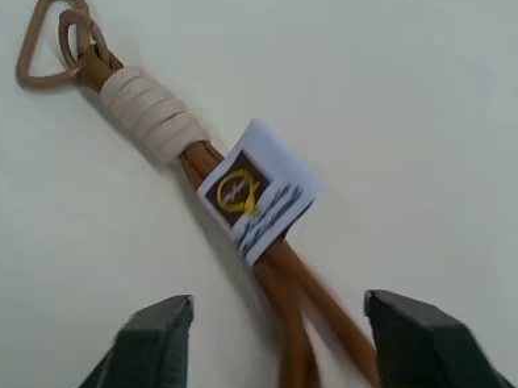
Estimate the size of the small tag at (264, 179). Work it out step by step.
True span ≈ 2.7 cm
Edges: (221, 223), (292, 152)
Span in the image = √((292 - 221)² + (223 - 152)²) = 100 px
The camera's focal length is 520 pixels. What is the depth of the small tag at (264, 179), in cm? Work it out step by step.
Depth = focal length · true span / span in the image = 520 · 2.7 / 100 = 14.0 cm
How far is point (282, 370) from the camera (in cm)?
12.7
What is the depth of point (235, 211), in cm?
13.9
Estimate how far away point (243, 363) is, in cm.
13.3
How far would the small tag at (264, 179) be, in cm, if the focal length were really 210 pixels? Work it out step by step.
Depth = focal length · true span / span in the image = 210 · 2.7 / 100 = 5.7 cm
